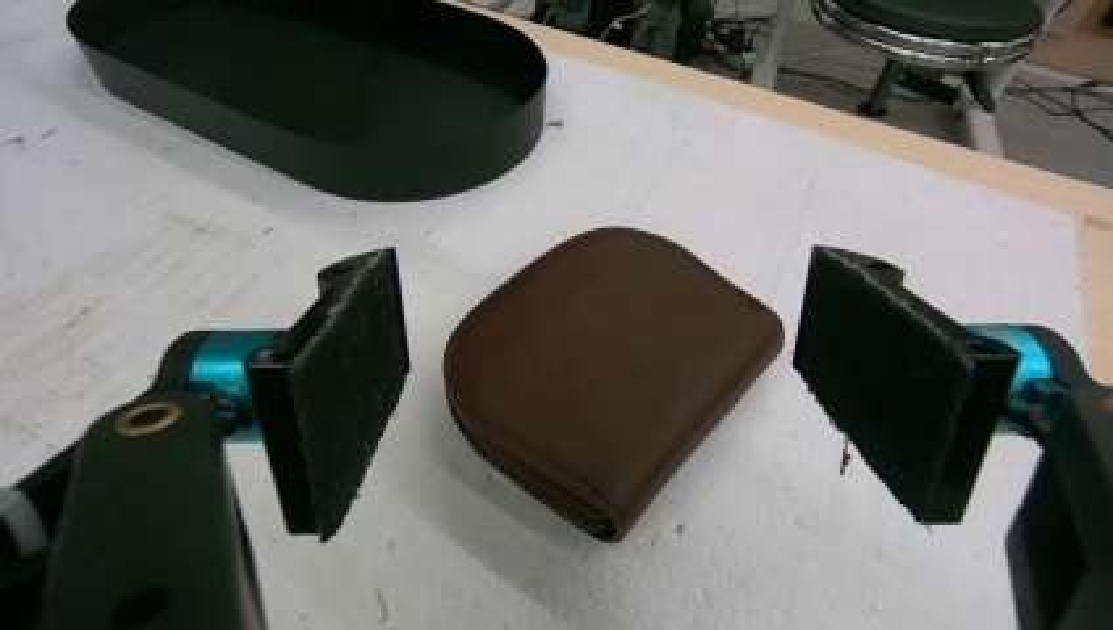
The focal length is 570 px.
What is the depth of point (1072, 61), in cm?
170.2
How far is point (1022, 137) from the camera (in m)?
1.469
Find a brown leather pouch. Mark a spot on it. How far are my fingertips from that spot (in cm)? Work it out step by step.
Where the fingertips would meet: at (600, 347), depth ~ 11.2 cm
Brown leather pouch: at (612, 350), depth ~ 18.4 cm
Ahead = object depth - fingertip depth = 18.4 - 11.2 = 7.2 cm
Right of the fingertips ~ 1.0 cm
Down from the fingertips ~ 0.5 cm
Distance = sqrt(ahead**2 + right**2 + down**2) = sqrt(7.2**2 + 1.0**2 + 0.5**2) = 7.3 cm
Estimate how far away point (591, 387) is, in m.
0.174
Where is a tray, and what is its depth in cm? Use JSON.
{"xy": [376, 98], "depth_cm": 33.2}
